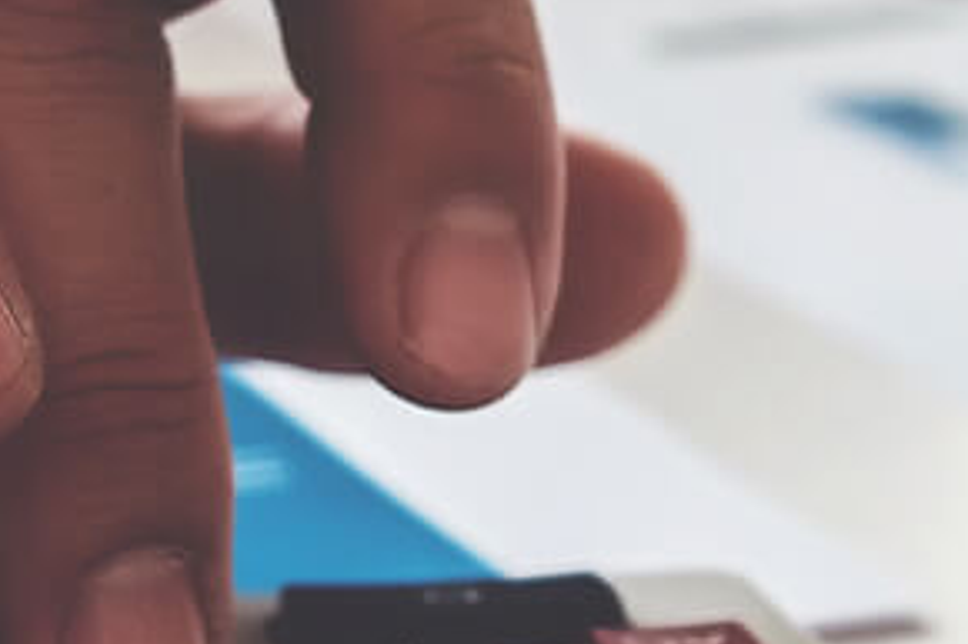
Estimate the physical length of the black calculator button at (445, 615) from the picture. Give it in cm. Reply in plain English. That's around 3.4 cm.
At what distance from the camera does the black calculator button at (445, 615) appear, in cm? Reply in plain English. Approximately 45.0 cm.
